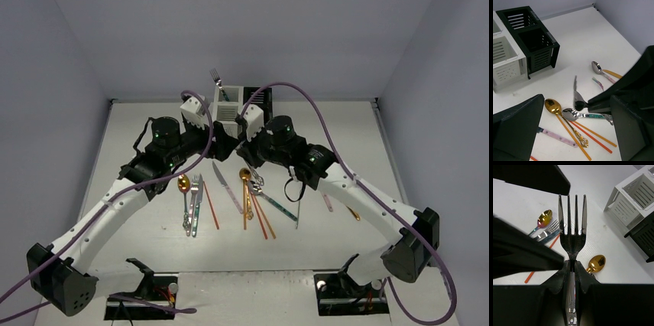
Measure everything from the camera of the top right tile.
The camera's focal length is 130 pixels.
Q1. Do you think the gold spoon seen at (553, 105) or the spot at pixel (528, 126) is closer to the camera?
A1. The spot at pixel (528, 126).

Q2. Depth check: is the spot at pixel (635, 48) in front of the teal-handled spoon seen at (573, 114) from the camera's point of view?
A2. No

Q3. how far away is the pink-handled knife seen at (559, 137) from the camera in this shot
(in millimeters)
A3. Maybe 398 mm.

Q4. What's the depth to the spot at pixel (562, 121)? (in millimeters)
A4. Roughly 428 mm from the viewpoint.

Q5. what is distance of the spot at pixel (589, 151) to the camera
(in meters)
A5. The spot at pixel (589, 151) sits about 0.404 m away.

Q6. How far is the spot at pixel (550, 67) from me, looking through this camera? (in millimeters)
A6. Its depth is about 510 mm.

